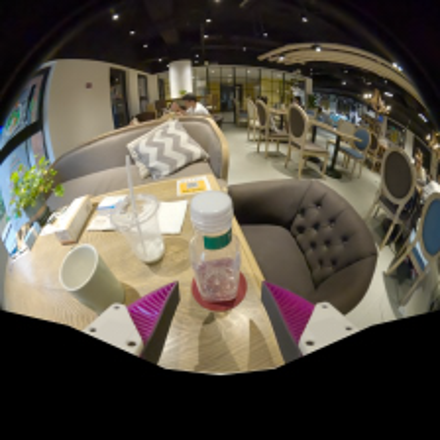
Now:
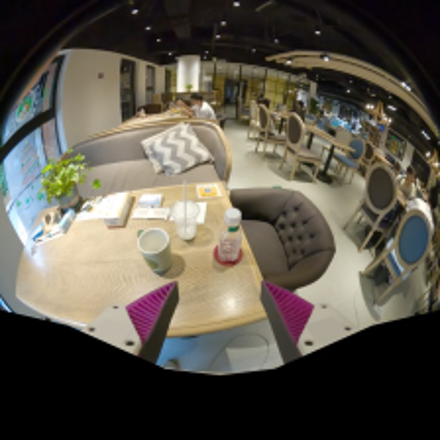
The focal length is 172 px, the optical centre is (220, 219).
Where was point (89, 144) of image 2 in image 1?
[74, 154]
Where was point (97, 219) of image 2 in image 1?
[56, 232]
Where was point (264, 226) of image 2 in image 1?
[276, 232]
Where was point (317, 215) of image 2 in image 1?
[347, 208]
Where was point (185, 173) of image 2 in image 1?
[174, 174]
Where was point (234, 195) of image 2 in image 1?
[233, 192]
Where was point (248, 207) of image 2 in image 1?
[253, 207]
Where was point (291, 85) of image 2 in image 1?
[287, 84]
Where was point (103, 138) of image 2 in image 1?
[87, 146]
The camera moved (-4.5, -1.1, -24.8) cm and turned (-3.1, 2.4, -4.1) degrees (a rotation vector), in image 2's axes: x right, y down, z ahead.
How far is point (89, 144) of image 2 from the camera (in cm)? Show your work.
Match in image 1: (74, 154)
Lens distortion: too large to triangulate
Depth by eye ≈ 117.7 cm
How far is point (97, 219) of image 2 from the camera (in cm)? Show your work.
Match in image 1: (56, 232)
Lens distortion: too large to triangulate
Depth by eye ≈ 58.1 cm
